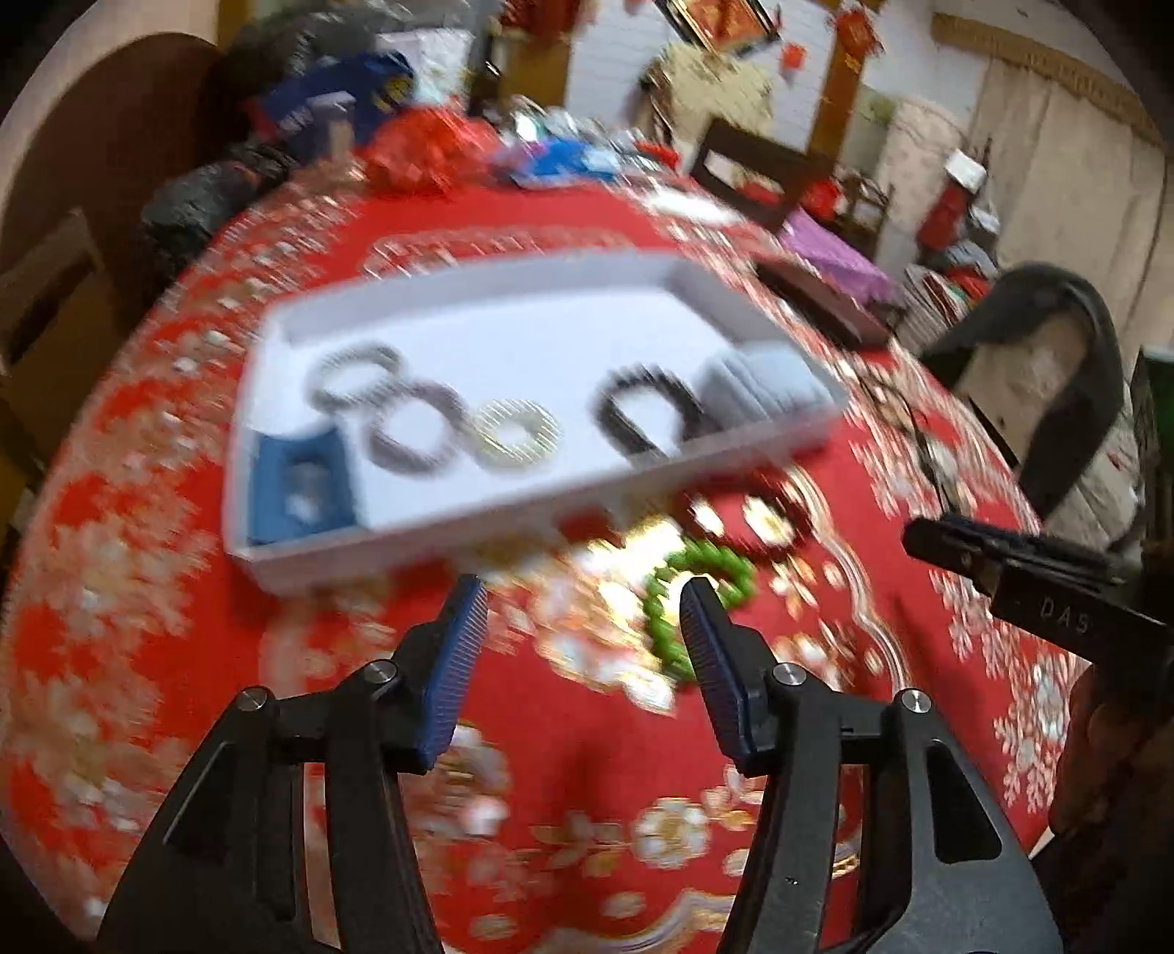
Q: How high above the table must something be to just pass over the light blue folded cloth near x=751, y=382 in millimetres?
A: ~49 mm
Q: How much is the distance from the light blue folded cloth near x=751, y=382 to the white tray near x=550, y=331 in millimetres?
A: ~148 mm
